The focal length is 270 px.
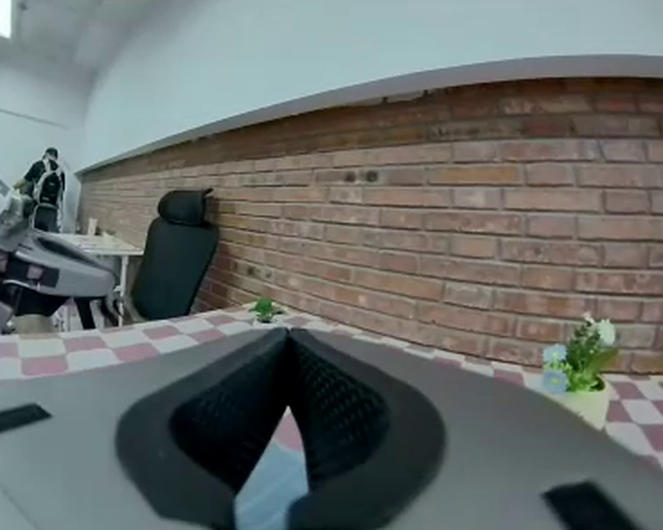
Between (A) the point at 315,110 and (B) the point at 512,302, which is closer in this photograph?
(B) the point at 512,302

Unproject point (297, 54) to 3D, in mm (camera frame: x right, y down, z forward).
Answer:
(-96, -671, 699)

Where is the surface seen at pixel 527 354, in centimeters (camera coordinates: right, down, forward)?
(46.5, 23.2, 59.8)

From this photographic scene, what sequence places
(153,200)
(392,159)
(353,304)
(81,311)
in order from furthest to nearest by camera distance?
(153,200), (81,311), (353,304), (392,159)

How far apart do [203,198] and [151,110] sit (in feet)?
2.95

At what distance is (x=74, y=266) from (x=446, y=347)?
2.488ft

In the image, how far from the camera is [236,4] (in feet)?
2.76

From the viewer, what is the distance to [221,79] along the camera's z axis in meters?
0.90

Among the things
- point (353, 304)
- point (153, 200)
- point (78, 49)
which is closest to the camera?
point (353, 304)

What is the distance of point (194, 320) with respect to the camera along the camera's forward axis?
69.9 cm

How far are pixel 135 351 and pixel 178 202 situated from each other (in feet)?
2.61

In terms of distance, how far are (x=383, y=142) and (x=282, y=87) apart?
0.38m

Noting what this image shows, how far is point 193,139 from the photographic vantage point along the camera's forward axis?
119.3cm

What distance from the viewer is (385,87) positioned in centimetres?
61.5

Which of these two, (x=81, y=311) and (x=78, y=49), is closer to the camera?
(x=81, y=311)

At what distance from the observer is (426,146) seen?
26.60 inches

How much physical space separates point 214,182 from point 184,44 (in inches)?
36.25

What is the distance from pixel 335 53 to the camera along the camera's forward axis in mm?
634

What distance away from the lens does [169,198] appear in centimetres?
109.4

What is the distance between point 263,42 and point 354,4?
393 mm

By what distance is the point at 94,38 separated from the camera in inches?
70.58

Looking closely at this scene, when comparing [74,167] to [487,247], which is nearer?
[487,247]

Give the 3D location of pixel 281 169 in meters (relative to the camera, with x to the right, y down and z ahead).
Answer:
(-0.181, -0.344, 0.931)
